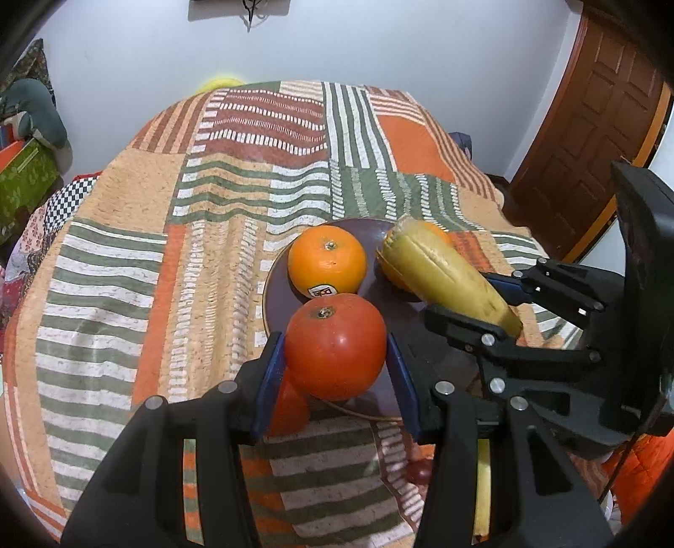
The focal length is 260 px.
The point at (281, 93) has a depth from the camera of 37 centimetres.
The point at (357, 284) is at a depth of 20 centimetres.
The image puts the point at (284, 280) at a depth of 21 centimetres.
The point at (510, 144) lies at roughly 152 centimetres from the camera.
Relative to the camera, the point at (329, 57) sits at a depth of 85 centimetres.
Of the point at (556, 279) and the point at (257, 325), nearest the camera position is the point at (556, 279).
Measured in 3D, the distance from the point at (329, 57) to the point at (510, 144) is 154 centimetres.
